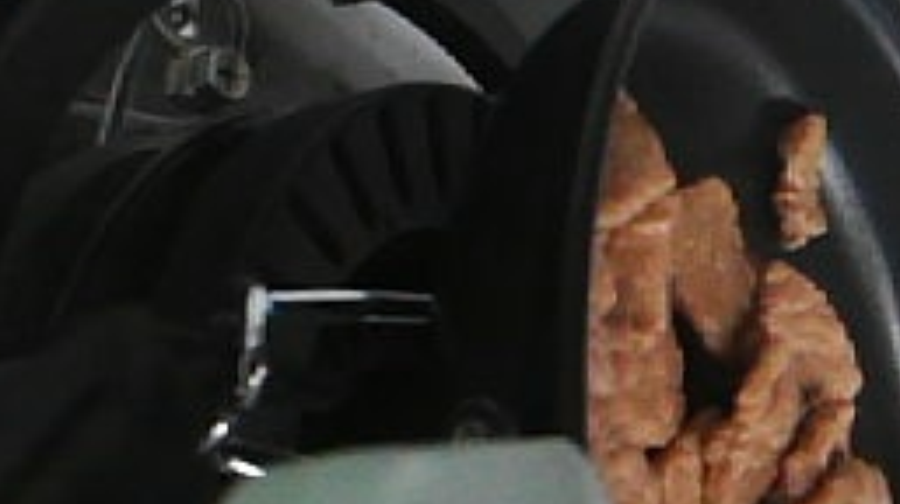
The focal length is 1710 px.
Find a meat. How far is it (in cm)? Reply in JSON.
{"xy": [796, 197], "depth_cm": 26.8}
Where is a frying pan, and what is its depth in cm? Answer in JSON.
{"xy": [758, 15], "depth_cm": 26.0}
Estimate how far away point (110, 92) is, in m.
0.23
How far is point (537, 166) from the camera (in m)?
0.18
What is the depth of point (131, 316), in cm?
10.8
